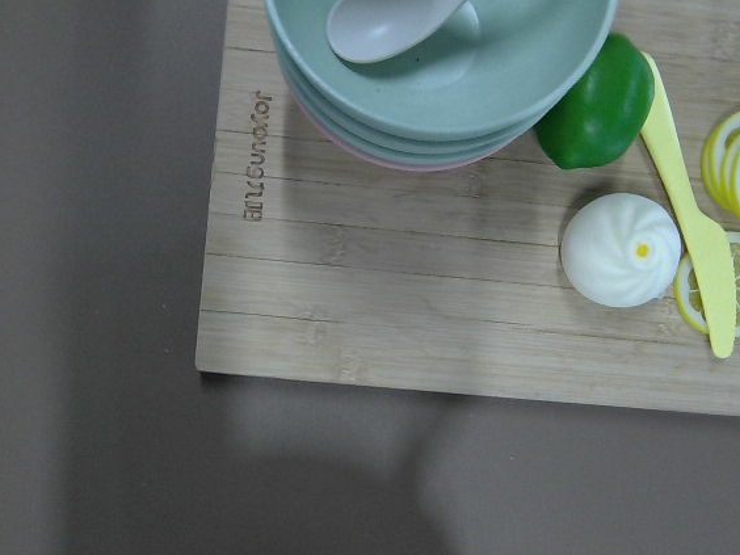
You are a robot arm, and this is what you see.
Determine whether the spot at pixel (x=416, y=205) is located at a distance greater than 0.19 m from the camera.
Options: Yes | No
Yes
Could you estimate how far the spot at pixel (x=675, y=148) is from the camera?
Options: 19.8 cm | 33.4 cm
33.4 cm
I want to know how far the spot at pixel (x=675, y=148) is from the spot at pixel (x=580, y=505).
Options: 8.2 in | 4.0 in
8.2 in
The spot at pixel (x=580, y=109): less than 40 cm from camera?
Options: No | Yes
Yes
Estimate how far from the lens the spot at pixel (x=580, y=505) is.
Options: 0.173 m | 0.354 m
0.354 m
